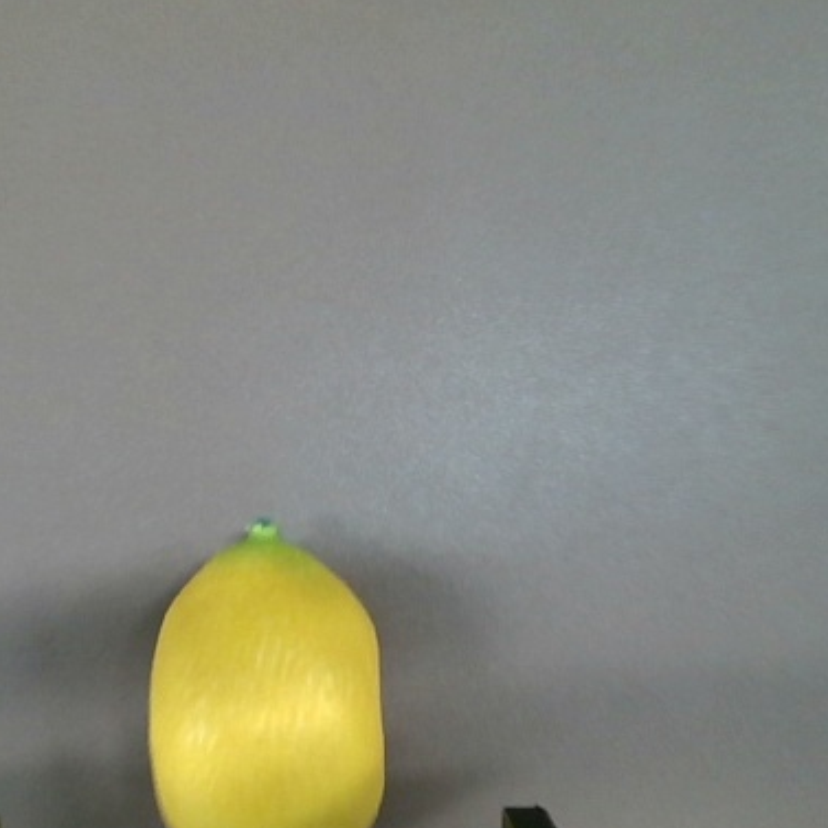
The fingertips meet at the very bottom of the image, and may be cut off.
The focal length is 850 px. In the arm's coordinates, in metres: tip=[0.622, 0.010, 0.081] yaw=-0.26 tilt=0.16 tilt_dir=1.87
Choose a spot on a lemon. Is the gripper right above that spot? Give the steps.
Lemon: at (264, 708)
Spot straight below the gripper: (274, 773)
Error right in the image ≈ -0.002 m
Error up in the image ≈ 0.015 m
Image right, in the arm's axes = (cos(yaw), sin(yaw)) = (cos(-0.26), sin(-0.26)) = (0.966, -0.257)
Image up, in the arm's axes = (-sin(yaw), cos(yaw)) = (0.257, 0.966)
Move = error right × image right + error up × image up = -0.002 × (0.966, -0.257) + 0.015 × (0.257, 0.966) = (0.002, 0.015) m
Goal = tip + move = (0.622, 0.010) + (0.002, 0.015) = (0.624, 0.025) m
Length of the move = √(0.002² + 0.015²) = 0.015 m
Lined up (within 0.02 m)? 0.015 < 0.02, so yes
